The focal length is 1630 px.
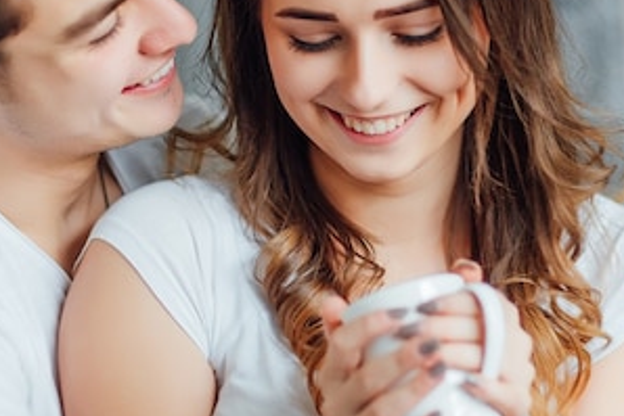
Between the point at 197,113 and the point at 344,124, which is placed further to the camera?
the point at 197,113

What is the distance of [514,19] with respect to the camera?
1.48 metres

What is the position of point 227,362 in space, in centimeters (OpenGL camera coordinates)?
(-8, -14, -152)

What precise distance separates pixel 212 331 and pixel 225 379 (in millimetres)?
47

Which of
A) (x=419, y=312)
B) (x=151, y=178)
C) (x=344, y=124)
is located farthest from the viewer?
(x=151, y=178)

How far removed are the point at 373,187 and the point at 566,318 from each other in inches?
9.0

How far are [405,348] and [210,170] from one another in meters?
0.54

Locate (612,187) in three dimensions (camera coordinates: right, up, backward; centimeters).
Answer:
(59, 4, -316)

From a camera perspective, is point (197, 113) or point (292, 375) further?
point (197, 113)

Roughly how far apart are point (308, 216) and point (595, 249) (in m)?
0.30

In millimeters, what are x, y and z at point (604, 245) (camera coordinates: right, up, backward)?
(294, -38, -1631)

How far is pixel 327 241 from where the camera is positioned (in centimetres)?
157

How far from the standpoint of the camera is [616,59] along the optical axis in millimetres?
2906

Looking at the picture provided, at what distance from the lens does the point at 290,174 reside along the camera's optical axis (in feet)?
5.26

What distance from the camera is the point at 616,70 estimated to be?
291cm

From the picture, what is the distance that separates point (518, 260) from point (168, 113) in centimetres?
37

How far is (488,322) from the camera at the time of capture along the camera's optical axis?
1178 mm

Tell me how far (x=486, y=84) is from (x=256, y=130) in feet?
0.77

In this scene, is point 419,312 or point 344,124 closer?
point 419,312

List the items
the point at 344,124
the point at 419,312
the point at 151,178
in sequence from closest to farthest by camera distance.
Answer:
the point at 419,312
the point at 344,124
the point at 151,178

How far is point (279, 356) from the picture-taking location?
59.7 inches

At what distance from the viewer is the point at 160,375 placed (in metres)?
1.46

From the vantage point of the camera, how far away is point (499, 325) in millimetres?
1183
